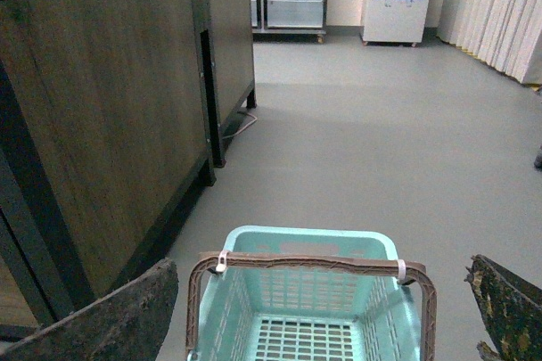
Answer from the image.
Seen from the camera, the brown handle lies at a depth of 0.386 m.
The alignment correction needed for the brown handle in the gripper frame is 0.080 m to the right and 0.194 m down.
